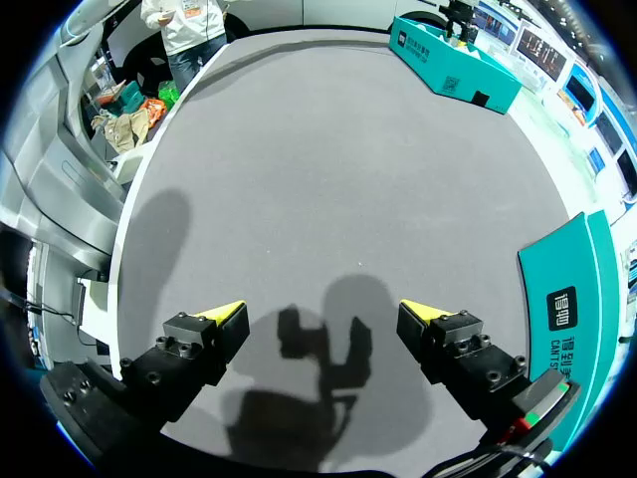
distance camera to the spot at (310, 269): 21.7 cm
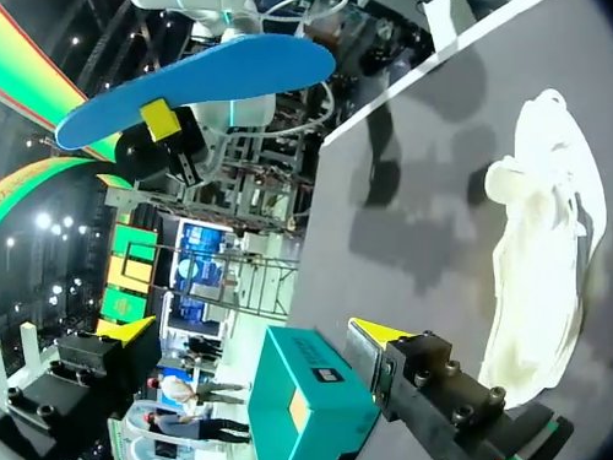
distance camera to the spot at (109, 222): 521.6 cm
